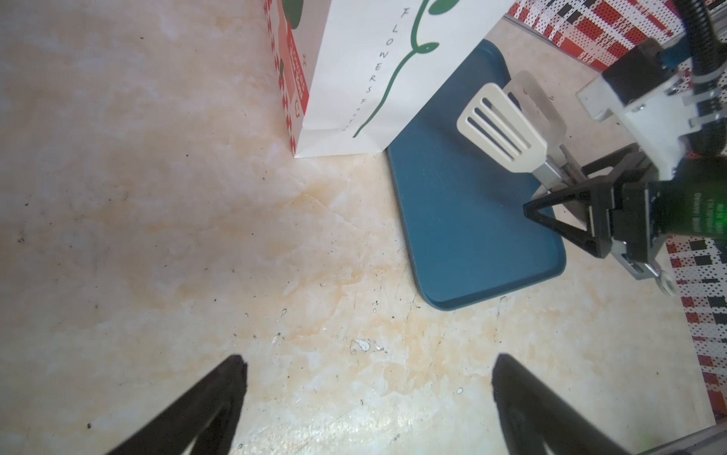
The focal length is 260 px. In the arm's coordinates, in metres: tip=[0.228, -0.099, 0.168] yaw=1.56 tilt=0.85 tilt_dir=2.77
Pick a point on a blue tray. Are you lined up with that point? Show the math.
Blue tray: pixel (481, 251)
Going straight down, the gripper lands at: (301, 337)
Error right in the image ≈ 0.223 m
Error up in the image ≈ 0.089 m
Image right, in the arm's axes = (cos(yaw), sin(yaw)) = (cos(1.56), sin(1.56)) = (0.011, 1.000)
Image up, in the arm's axes = (-sin(yaw), cos(yaw)) = (-1.000, 0.011)
Move = error right × image right + error up × image up = 0.223 × (0.011, 1.000) + 0.089 × (-1.000, 0.011) = (-0.087, 0.224) m
Target = tip + move = (0.228, -0.099) + (-0.087, 0.224) = (0.141, 0.125) m
Distance to move = √((-0.087)² + 0.224²) = 0.240 m
Lined up (within 0.02 m)? 0.240 ≥ 0.02, so no
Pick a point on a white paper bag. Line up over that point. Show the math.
White paper bag: pixel (367, 57)
Going straight down, the gripper lands at: (301, 337)
Error right in the image ≈ 0.010 m
Error up in the image ≈ 0.169 m
Image right, in the arm's axes = (cos(yaw), sin(yaw)) = (cos(1.56), sin(1.56)) = (0.011, 1.000)
Image up, in the arm's axes = (-sin(yaw), cos(yaw)) = (-1.000, 0.011)
Move = error right × image right + error up × image up = 0.010 × (0.011, 1.000) + 0.169 × (-1.000, 0.011) = (-0.169, 0.012) m
Target = tip + move = (0.228, -0.099) + (-0.169, 0.012) = (0.059, -0.087) m
Distance to move = √((-0.169)² + 0.012²) = 0.169 m
Lined up to begin with (within 0.02 m)? 0.169 ≥ 0.02, so no
